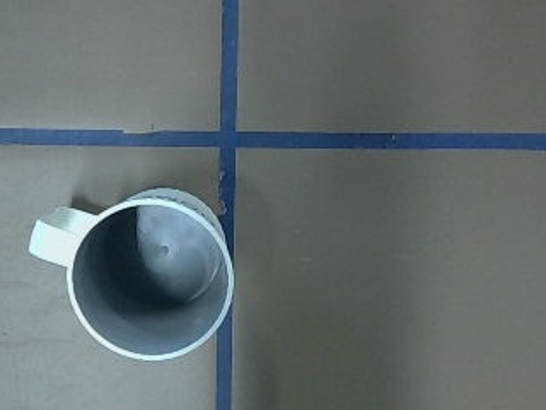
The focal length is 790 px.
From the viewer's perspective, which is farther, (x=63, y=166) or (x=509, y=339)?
(x=509, y=339)

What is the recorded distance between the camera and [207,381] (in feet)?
1.621

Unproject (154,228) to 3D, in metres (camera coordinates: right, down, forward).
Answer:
(-0.073, 0.014, 0.481)

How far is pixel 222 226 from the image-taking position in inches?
19.07

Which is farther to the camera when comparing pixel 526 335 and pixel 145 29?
pixel 526 335

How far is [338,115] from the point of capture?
0.481 metres

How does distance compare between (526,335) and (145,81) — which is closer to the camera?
(145,81)

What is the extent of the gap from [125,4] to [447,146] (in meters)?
0.211

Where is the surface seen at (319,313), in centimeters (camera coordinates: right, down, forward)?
(2.9, 6.8, 49.4)

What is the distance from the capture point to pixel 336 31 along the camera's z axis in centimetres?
47.5

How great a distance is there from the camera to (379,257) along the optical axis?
493 millimetres

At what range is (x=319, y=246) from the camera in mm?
490

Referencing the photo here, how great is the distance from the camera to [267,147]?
480mm

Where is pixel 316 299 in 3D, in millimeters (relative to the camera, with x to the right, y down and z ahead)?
(27, 59, 493)

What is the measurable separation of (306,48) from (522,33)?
0.130 m

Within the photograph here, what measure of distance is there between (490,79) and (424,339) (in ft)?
0.538

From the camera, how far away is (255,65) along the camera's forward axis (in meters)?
0.474

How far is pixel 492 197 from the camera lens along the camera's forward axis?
19.45 inches

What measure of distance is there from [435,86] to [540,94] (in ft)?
0.208

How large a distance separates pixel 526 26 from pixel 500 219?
4.58 inches

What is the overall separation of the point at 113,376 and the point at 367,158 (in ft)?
0.682
